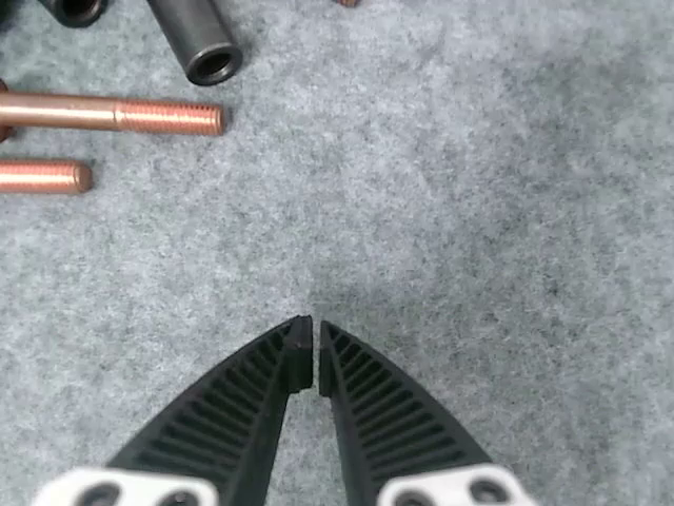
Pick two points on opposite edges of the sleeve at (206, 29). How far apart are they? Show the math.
True span ≈ 1.8 cm
Edges: (171, 48), (226, 19)
Span in pixels = sqrt((226 - 171)^2 + (48 - 19)^2) = 62 px
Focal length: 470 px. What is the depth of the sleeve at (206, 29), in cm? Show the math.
Depth = focal length * true span / span in pixels = 470 * 1.8 / 62 = 13.6 cm
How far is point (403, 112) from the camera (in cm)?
14.6
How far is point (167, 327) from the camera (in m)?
0.139
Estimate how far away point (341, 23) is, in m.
0.149
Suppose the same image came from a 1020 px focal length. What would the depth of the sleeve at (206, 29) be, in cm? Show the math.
Depth = focal length * true span / span in pixels = 1020 * 1.8 / 62 = 29.6 cm
